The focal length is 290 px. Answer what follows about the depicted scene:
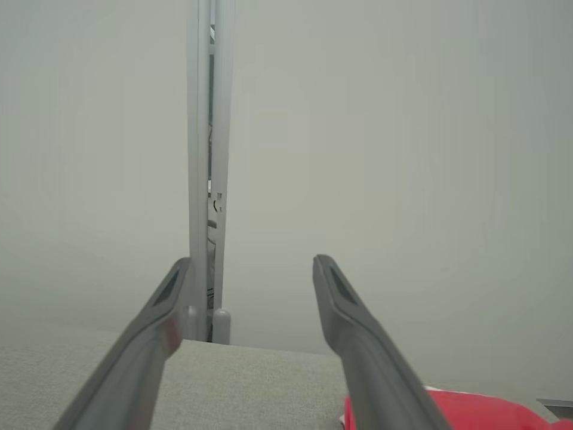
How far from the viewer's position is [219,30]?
1.684 feet

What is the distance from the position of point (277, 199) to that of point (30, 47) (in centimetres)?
53.0

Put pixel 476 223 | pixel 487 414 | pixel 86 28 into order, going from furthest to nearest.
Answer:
pixel 476 223 → pixel 86 28 → pixel 487 414

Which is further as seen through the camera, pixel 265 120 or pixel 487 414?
pixel 265 120

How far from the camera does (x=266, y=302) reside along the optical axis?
632 millimetres

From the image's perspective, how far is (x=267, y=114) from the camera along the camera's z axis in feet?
1.79

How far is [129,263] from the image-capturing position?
59.2 cm

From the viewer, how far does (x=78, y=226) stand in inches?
22.32

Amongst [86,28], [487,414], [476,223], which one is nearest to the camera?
[487,414]

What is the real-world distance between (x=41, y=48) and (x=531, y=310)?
1076 mm

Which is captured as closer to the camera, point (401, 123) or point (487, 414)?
point (487, 414)

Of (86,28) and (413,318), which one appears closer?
(86,28)

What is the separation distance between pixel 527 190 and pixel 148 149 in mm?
704

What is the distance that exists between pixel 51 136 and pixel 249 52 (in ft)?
1.34

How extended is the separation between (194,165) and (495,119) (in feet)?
1.76

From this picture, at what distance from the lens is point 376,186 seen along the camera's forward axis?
0.58 m

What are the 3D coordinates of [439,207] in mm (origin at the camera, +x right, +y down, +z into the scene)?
(282, -12, 587)

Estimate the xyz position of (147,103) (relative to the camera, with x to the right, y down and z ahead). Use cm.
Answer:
(-25.6, -20.6, 52.8)

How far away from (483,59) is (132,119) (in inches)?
24.07

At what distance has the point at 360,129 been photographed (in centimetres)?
55.5

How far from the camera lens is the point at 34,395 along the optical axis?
0.747ft

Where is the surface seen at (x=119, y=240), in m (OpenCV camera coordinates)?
(-0.352, 0.052, 0.579)

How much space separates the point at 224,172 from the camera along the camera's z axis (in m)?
0.57
